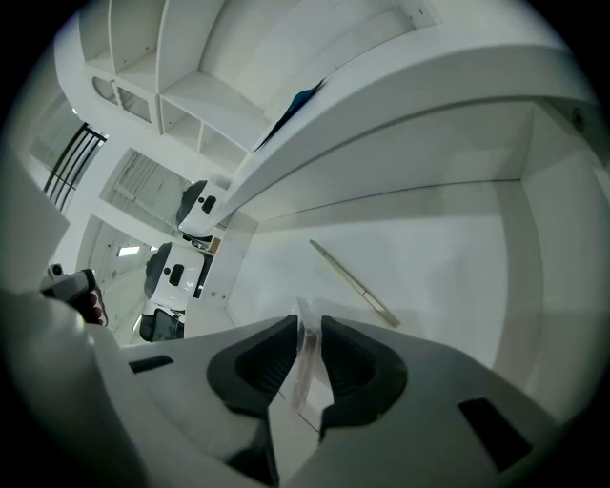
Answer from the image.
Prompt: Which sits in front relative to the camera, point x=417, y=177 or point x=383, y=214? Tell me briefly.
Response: Point x=417, y=177, by the look of it.

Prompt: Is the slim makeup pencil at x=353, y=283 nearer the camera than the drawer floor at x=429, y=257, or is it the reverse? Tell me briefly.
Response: the drawer floor

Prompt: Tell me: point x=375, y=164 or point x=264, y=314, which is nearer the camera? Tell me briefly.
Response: Point x=375, y=164 is the nearer one.

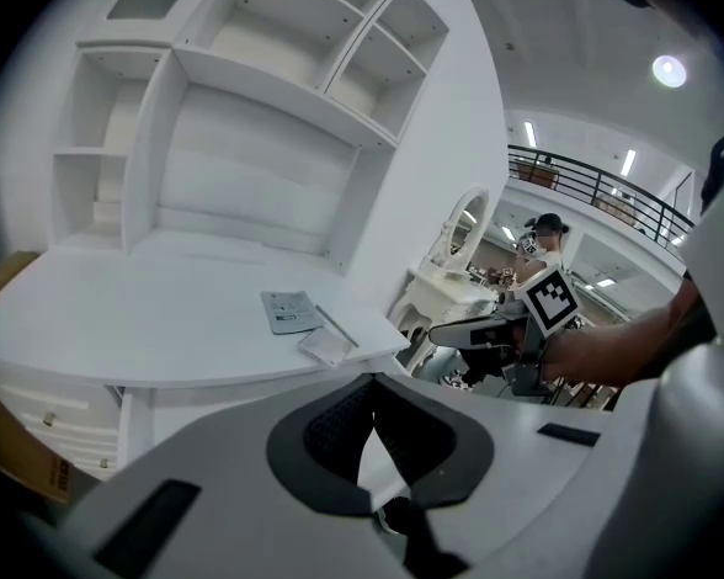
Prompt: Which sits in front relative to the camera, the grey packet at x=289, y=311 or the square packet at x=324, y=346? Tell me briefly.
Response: The square packet, by the look of it.

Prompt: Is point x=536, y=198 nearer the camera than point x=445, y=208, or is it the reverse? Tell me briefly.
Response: point x=445, y=208

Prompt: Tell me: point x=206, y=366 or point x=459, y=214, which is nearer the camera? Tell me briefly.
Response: Point x=206, y=366 is the nearer one.

